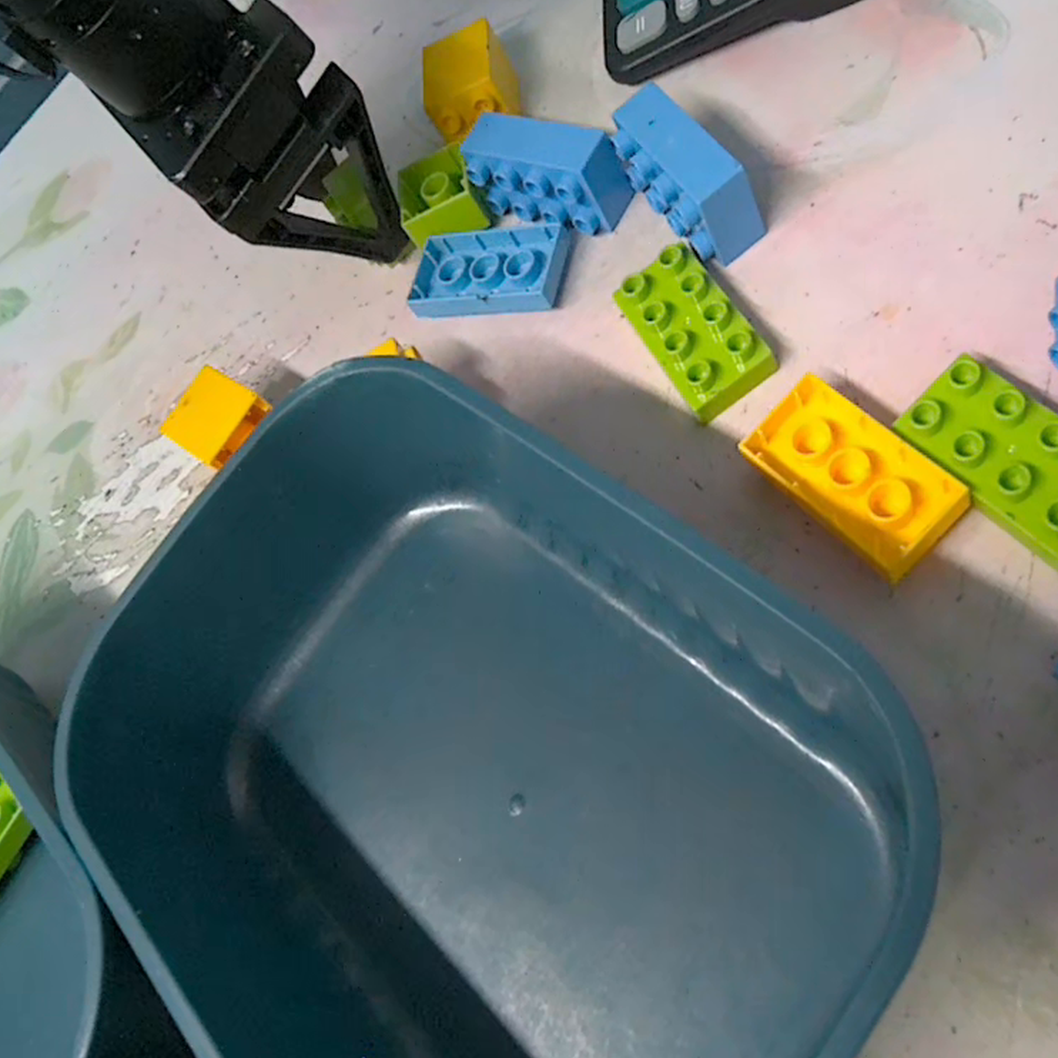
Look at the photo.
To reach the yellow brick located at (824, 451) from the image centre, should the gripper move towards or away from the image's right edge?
towards
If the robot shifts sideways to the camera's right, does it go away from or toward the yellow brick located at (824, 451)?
toward
